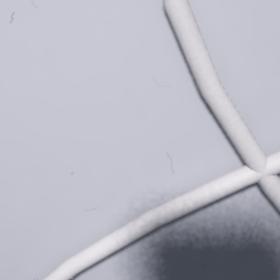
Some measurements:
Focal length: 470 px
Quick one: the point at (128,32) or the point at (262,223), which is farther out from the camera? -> The point at (262,223).
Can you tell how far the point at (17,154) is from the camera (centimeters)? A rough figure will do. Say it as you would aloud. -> Twelve centimetres.
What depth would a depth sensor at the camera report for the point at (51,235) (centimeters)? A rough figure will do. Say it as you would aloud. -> Thirteen centimetres.
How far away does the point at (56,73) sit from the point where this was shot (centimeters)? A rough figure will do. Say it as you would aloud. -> Eleven centimetres.
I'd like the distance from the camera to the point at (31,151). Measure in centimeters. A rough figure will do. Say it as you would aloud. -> Twelve centimetres.
